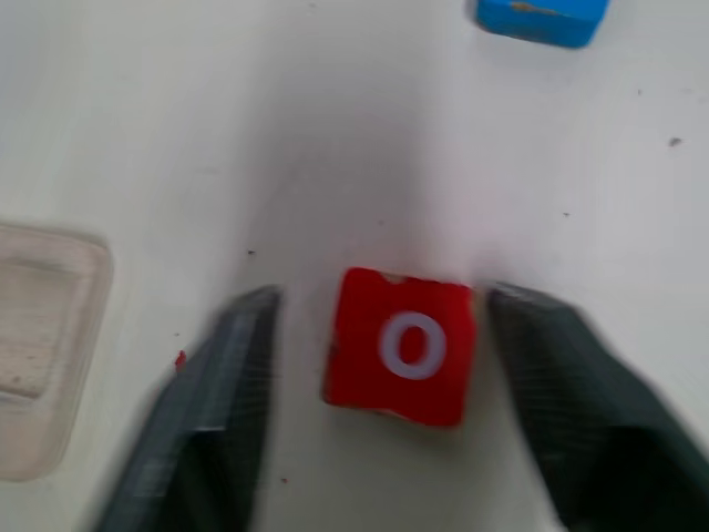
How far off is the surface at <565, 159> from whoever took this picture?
11.1 cm.
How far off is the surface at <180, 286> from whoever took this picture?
11.8 cm.
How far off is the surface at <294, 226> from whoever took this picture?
11.8 cm.
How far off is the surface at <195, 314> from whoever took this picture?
11.6 cm.
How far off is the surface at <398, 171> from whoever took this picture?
11.7 cm.
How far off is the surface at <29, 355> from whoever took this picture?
11.7 cm.
